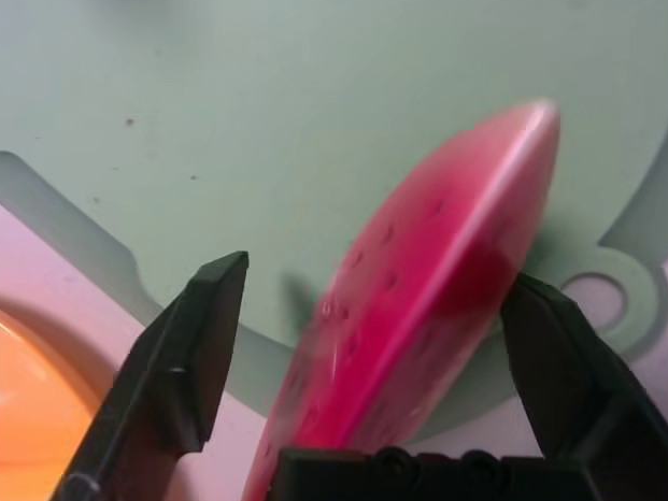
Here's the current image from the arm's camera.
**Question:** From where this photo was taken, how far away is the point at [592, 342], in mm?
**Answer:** around 86 mm

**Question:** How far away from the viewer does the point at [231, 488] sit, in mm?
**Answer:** around 183 mm

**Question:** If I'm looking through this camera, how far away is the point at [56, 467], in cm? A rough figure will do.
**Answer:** around 19 cm

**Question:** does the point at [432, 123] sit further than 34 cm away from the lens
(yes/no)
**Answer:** no

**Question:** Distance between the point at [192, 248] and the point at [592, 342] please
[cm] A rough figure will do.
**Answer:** around 14 cm

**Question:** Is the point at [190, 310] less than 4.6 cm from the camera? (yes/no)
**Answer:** no

